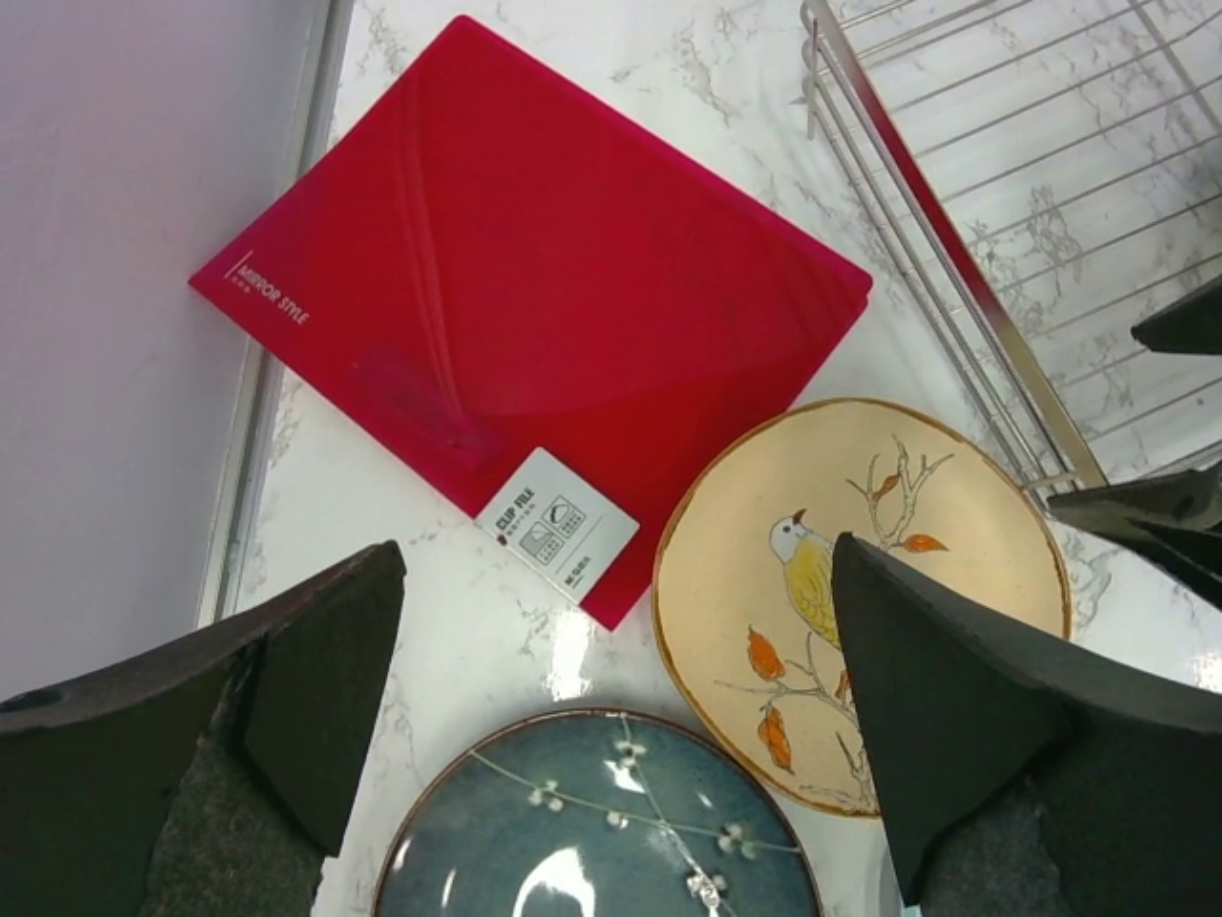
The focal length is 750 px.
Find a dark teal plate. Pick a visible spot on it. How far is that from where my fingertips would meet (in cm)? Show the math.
Where the fingertips would meet: at (613, 554), depth ~ 14.9 cm
Dark teal plate: at (583, 812), depth ~ 37.0 cm
Ahead = object depth - fingertip depth = 37.0 - 14.9 = 22.1 cm
Right of the fingertips ~ -1.8 cm
Down from the fingertips ~ 15.6 cm
Straight-line distance = sqrt(ahead**2 + right**2 + down**2) = sqrt(22.1**2 + (-1.8)**2 + 15.6**2) = 27.1 cm
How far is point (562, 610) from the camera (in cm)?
40.0
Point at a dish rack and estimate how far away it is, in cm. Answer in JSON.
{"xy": [1028, 144], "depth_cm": 43.8}
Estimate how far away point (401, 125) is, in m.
0.460
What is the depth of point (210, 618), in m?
0.446
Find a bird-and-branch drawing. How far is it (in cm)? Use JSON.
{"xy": [804, 553], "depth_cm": 38.8}
